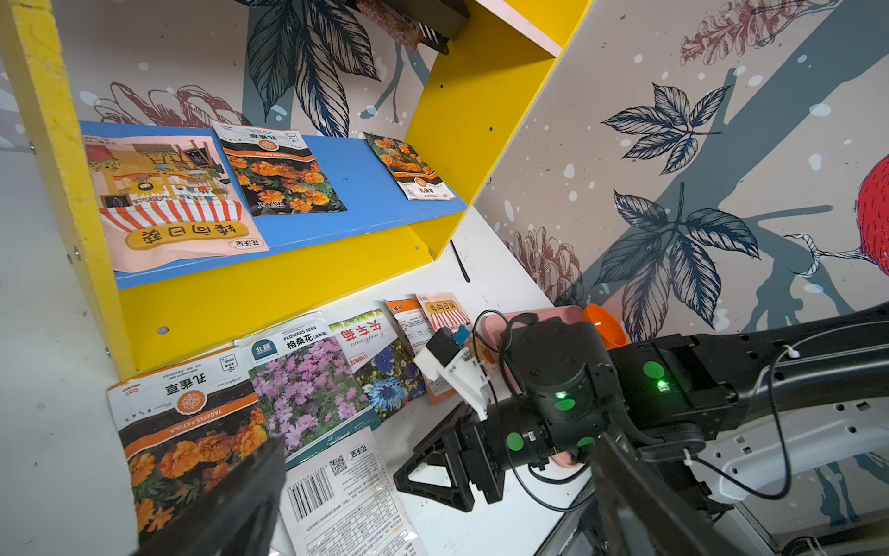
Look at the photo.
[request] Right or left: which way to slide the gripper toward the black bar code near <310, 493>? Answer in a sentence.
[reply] With the gripper as reference, the black bar code near <310, 493> sits to the left.
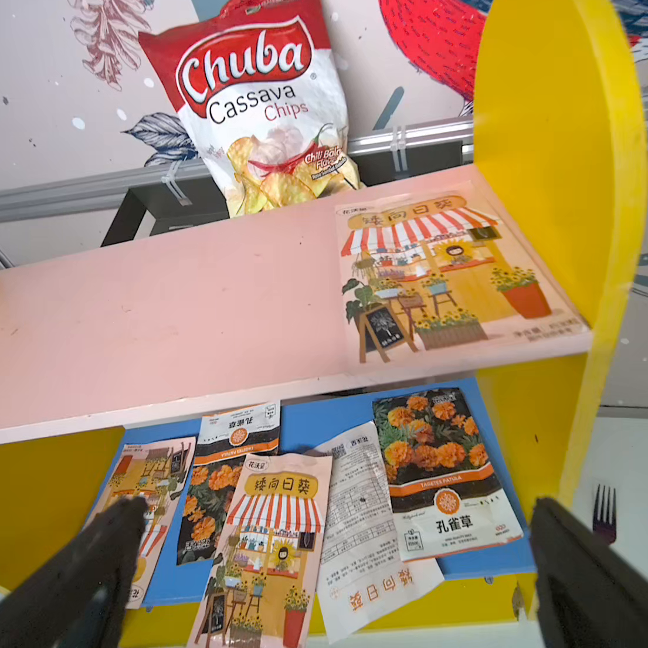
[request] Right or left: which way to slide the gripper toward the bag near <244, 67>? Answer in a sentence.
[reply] With the gripper as reference, the bag near <244, 67> sits to the left.
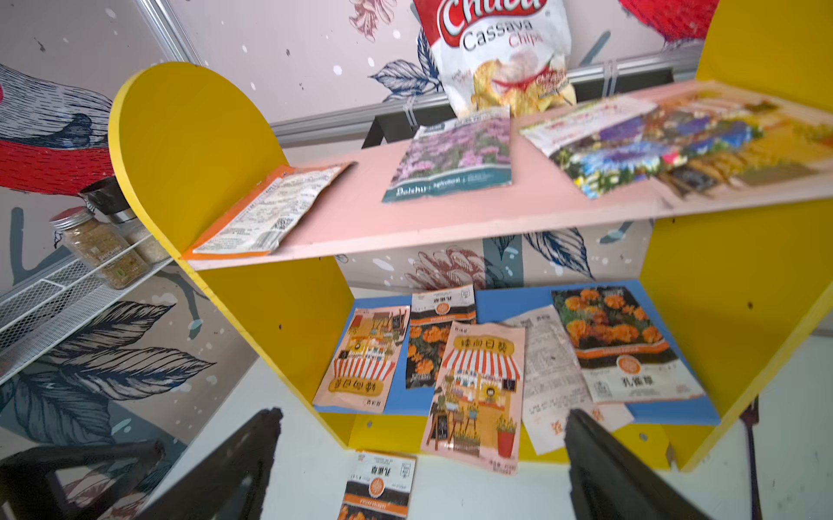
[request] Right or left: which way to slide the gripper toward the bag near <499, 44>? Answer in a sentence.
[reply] With the gripper as reference, the bag near <499, 44> sits to the right.
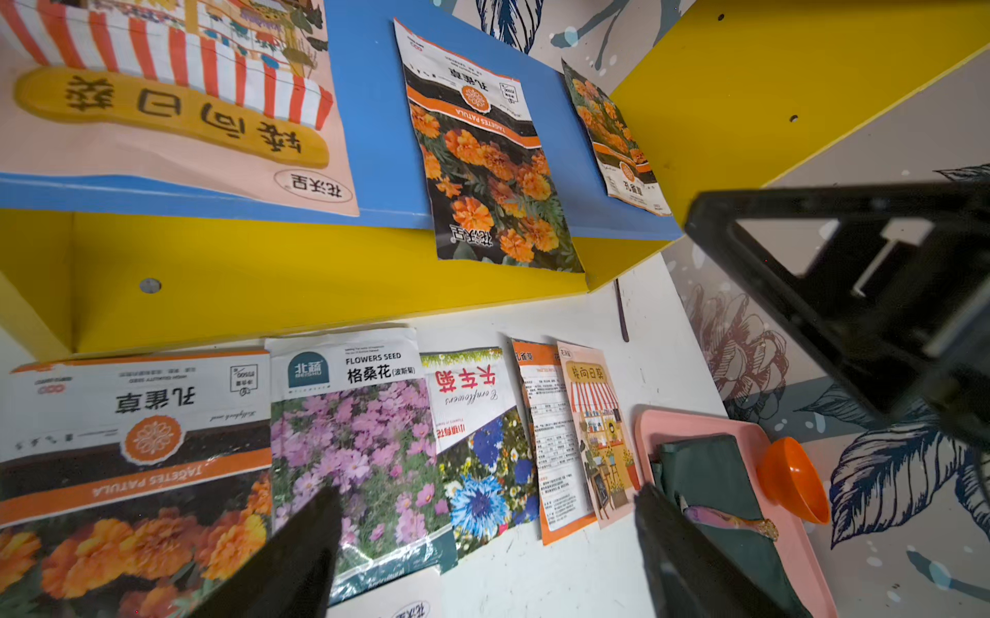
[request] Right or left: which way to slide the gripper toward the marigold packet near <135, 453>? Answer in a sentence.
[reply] With the gripper as reference, the marigold packet near <135, 453> sits to the left.
